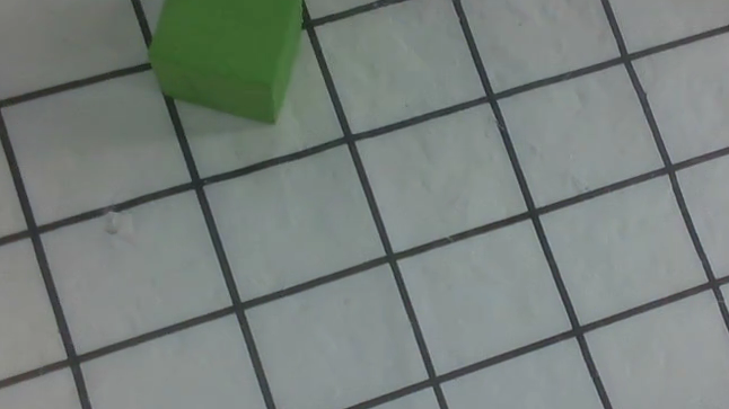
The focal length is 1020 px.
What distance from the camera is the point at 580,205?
1.066ft

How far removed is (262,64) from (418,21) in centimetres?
6.9

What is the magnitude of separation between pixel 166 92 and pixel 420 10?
86mm

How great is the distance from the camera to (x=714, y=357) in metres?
0.315

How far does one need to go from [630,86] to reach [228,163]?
0.441ft

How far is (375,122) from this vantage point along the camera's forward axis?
0.327 metres

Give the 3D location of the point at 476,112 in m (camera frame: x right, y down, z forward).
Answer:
(0.036, -0.030, 0.330)

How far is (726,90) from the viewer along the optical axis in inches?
13.37

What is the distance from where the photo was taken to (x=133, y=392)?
300 millimetres

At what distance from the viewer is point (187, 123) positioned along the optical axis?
0.322 metres

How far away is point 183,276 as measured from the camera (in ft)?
1.016

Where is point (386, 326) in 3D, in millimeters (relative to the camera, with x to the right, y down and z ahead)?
(7, 37, 310)

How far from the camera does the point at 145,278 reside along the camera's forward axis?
309 millimetres

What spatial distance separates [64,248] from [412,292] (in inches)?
4.10

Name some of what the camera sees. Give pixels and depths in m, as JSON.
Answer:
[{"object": "green cube", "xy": [225, 33], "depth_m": 0.291}]
